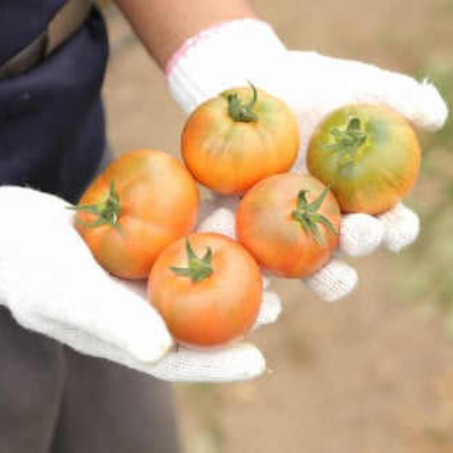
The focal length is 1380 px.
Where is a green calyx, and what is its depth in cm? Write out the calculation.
Location: (313, 216)
Edge pixels: (303, 190), (323, 246)
Apparent span = √((323 - 303)² + (246 - 190)²) = 59 px
Physical span ≈ 3.2 cm
Depth = focal length · physical span / apparent span = 1380 · 3.2 / 59 = 74.8 cm
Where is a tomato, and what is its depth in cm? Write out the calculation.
Location: (136, 211)
Edge pixels: (97, 260), (178, 160)
Apparent span = √((178 - 97)² + (260 - 160)²) = 129 px
Physical span ≈ 7.1 cm
Depth = focal length · physical span / apparent span = 1380 · 7.1 / 129 = 76.0 cm
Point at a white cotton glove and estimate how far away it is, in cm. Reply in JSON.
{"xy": [63, 282], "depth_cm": 71.2}
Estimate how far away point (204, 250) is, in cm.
73.6
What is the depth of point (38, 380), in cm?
80.5
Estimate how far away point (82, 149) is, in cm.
87.0
